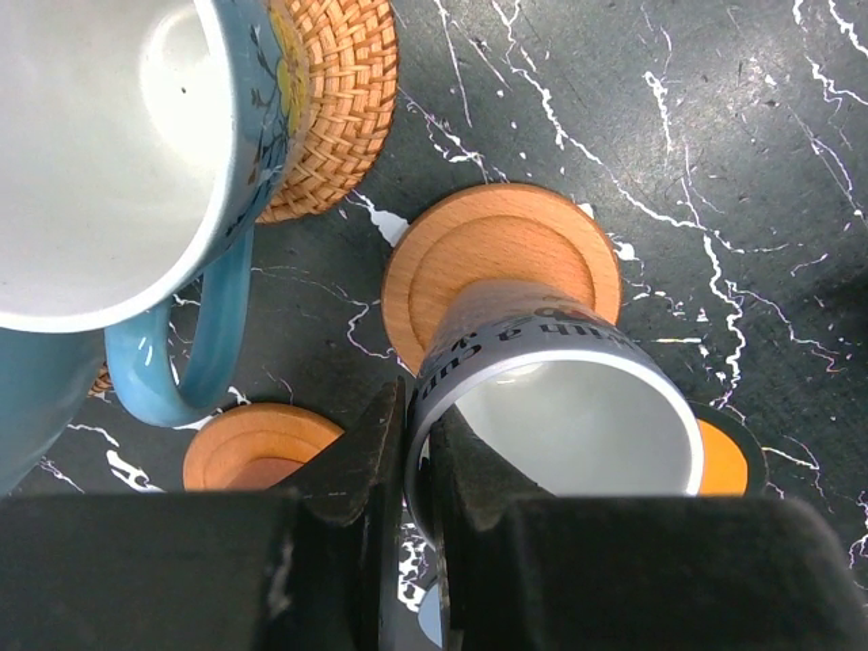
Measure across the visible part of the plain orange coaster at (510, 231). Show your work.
Actual size: about 8.4 cm
Edges: (383, 295), (608, 239)
Size in pixels = sqrt((608 - 383)^2 + (295 - 239)^2) = 232 px
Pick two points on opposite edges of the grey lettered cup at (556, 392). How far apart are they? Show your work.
Actual size: about 5.5 cm
Edges: (408, 418), (663, 374)
Size in pixels = sqrt((663 - 408)^2 + (418 - 374)^2) = 259 px
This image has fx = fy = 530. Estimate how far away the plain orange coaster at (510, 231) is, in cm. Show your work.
Distance from the camera = focal length * actual size / size in pixels = 530 * 8.4 / 232 = 19.2 cm
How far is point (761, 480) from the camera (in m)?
0.236
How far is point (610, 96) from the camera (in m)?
0.175
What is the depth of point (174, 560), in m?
0.031
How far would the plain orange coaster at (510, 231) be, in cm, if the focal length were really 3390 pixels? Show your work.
Distance from the camera = focal length * actual size / size in pixels = 3390 * 8.4 / 232 = 122.7 cm
